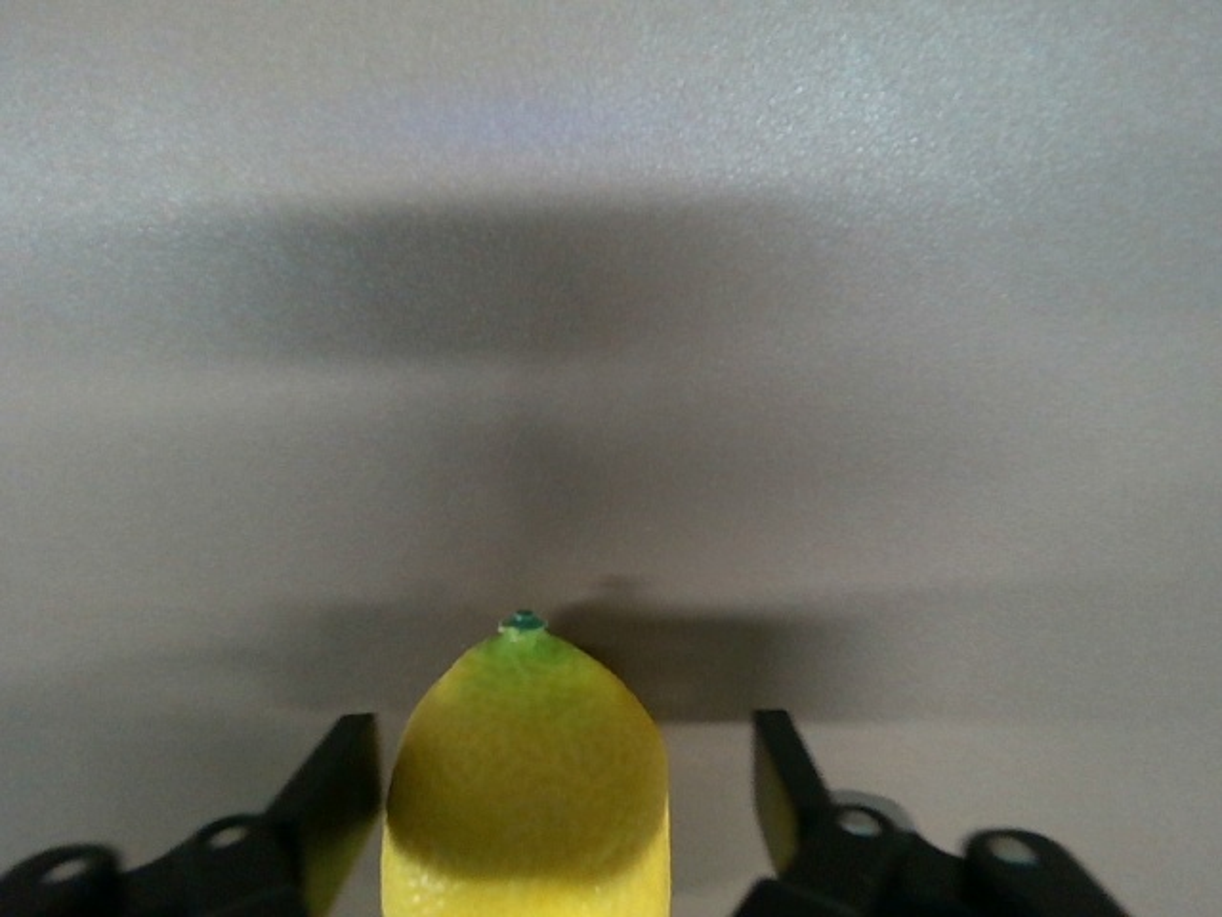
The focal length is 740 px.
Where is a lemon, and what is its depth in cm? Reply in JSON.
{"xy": [527, 782], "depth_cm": 13.0}
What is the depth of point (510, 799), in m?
0.13
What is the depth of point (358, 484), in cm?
15.9
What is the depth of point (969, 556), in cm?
15.2
